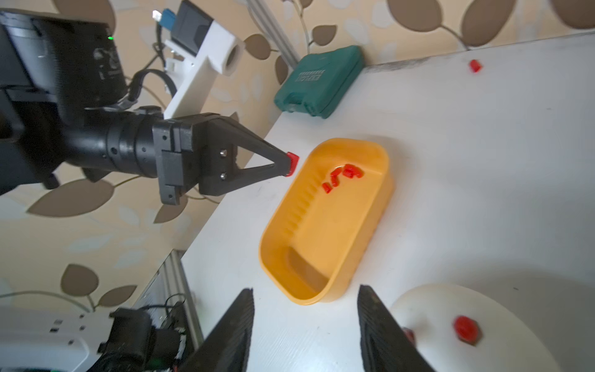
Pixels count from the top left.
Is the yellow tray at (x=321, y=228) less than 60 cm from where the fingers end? yes
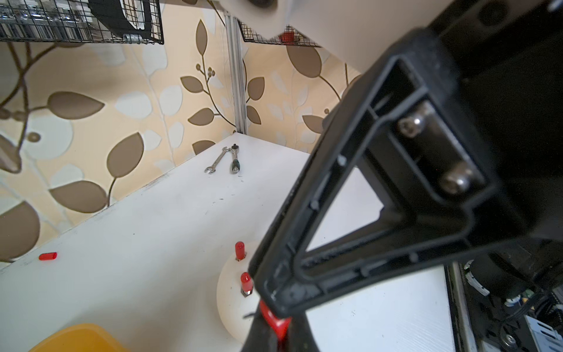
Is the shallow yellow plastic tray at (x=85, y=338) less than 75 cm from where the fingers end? yes
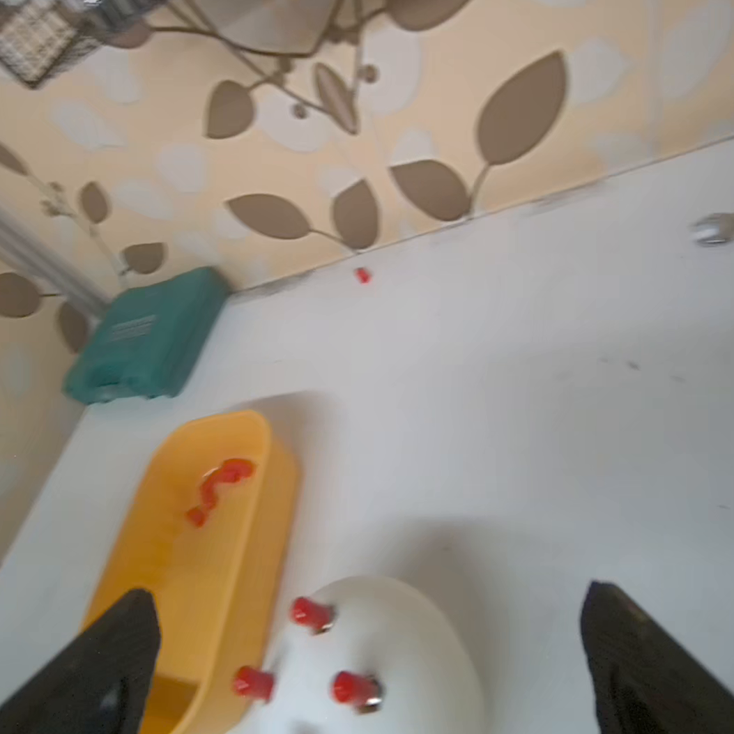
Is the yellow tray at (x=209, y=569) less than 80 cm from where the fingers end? yes
